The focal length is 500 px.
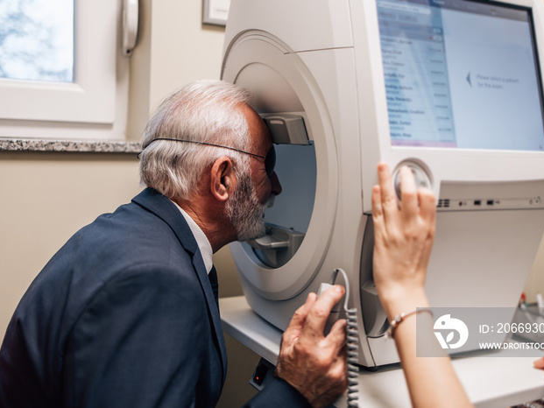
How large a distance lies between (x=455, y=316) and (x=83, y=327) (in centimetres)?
64

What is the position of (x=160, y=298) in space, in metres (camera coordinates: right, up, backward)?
(-0.16, -0.14, -0.73)

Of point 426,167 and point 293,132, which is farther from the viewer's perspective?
point 293,132

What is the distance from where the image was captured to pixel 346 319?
813 millimetres

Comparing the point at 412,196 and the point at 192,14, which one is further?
the point at 192,14

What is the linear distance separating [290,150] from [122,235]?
467mm

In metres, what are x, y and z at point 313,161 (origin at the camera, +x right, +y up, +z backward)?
(0.09, 0.09, -1.07)

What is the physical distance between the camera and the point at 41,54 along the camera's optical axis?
55.8 inches

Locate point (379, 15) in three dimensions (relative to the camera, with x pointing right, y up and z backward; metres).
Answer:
(0.17, 0.29, -0.77)

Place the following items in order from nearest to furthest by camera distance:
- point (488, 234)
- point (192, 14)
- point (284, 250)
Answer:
point (488, 234) < point (284, 250) < point (192, 14)

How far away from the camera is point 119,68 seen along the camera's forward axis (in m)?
1.48

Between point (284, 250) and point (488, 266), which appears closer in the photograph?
point (488, 266)

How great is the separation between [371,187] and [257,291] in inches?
18.5

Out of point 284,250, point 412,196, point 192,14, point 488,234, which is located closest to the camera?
point 412,196

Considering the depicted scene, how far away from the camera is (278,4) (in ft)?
2.94

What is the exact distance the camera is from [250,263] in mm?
1125

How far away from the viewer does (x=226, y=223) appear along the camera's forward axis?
3.38 ft

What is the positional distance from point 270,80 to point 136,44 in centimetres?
63

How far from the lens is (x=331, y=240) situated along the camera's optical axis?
847mm

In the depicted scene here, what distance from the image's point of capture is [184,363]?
2.44 ft

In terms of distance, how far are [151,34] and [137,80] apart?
0.16 m

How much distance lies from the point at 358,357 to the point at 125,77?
42.2 inches

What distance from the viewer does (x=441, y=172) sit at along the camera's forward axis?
0.75 metres
